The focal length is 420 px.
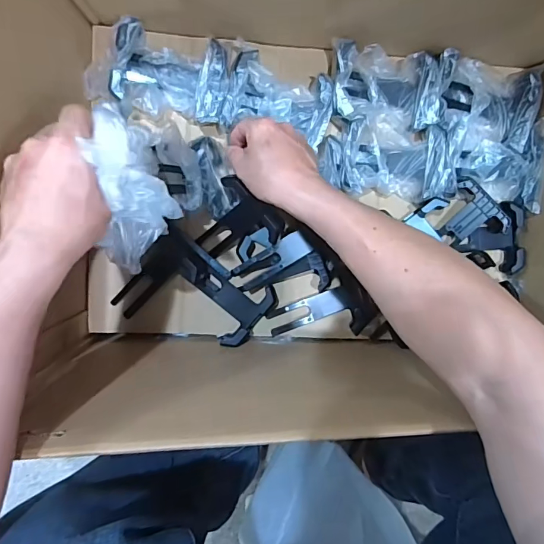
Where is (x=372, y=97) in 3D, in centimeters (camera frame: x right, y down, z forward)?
(12.2, -20.8, 48.4)

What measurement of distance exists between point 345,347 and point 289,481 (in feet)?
0.59

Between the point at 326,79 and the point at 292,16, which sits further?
the point at 326,79

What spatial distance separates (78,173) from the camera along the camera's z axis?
31.9 centimetres

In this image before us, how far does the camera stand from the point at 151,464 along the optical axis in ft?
1.31

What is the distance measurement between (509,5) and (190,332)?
1.648 feet

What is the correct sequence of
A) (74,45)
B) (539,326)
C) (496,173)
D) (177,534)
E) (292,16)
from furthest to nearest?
(496,173)
(74,45)
(292,16)
(177,534)
(539,326)

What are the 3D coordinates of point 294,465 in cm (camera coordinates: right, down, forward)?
(3.1, 24.1, 54.0)

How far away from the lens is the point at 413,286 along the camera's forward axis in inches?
12.01

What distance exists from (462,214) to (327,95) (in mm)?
224

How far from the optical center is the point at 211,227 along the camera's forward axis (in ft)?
1.71

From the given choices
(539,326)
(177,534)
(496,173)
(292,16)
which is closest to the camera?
(539,326)

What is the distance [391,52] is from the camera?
0.49 meters

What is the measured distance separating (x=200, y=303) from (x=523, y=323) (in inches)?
14.54

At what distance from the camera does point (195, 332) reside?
1.804ft

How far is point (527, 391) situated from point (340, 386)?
17.7cm

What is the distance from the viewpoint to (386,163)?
50.7 centimetres

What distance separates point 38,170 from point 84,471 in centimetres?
24.1

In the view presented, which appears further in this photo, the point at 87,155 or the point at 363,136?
the point at 363,136

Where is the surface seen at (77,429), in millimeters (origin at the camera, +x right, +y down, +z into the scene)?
(-142, 115, 330)

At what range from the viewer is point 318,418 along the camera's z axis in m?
0.33

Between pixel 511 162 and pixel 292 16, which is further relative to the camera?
pixel 511 162

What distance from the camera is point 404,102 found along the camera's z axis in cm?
50.5
